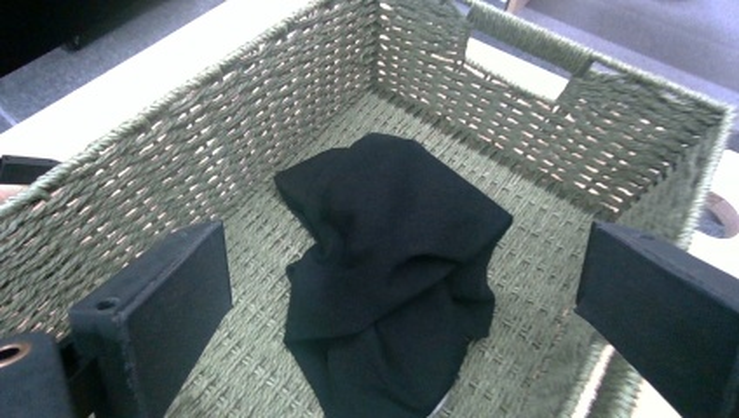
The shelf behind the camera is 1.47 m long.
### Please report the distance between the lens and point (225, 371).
Roughly 0.243 meters.

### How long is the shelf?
The shelf is 1.47 m long.

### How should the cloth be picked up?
Pinch a raised fold and lift.

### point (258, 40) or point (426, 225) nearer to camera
Point (426, 225), it seems.

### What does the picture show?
A crumpled black cloth lies in a greenish-grey woven basket, with dark gripper fingers at either side of the view.

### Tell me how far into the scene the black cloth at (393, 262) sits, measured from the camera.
It's about 0.192 meters away.

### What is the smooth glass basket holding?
The basket is woven, not glass; it holds a cloth.

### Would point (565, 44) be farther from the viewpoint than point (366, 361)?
Yes

